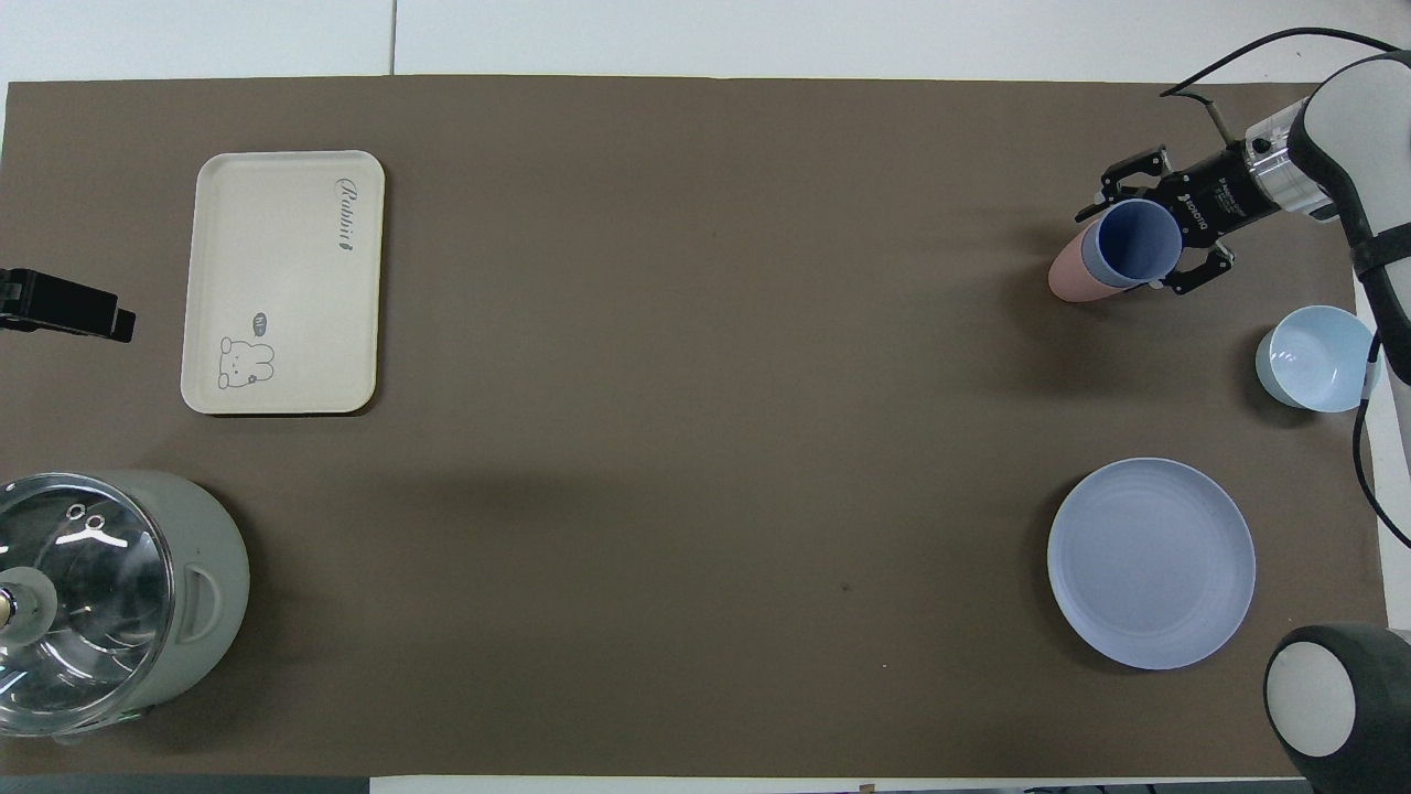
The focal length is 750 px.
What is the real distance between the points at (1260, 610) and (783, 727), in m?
0.539
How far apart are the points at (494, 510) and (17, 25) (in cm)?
83.9
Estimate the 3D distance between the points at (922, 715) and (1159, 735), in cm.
25.6
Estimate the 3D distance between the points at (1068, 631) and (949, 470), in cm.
21.3
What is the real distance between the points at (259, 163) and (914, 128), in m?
0.771
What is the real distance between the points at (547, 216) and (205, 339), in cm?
41.1
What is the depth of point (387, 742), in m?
0.812
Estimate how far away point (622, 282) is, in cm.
87.6
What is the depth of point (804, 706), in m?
0.816
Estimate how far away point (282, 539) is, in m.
0.839
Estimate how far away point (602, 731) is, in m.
0.816
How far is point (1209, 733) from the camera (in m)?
0.817
